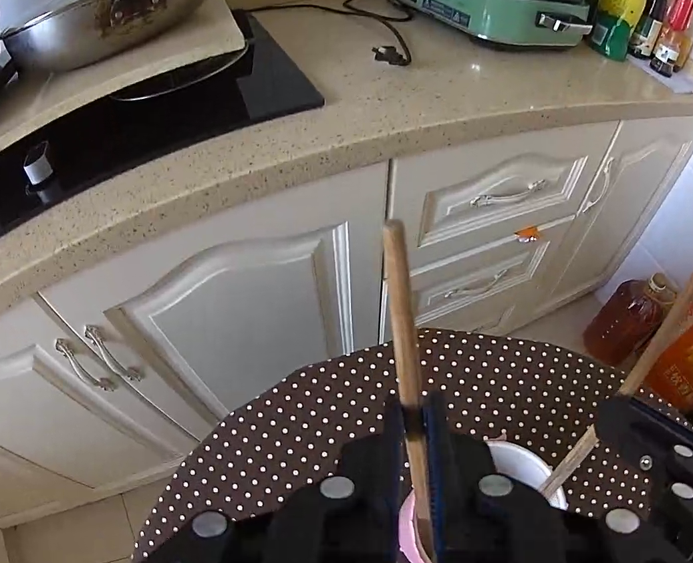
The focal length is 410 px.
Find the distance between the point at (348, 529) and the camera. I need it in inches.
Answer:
About 2.6 in.
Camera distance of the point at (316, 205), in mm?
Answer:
About 424 mm.
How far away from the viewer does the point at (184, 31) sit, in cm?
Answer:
About 39.5 cm.
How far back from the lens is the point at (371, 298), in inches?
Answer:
About 24.0 in.
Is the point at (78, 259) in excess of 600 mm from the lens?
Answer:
No.
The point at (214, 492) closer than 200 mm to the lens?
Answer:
No.
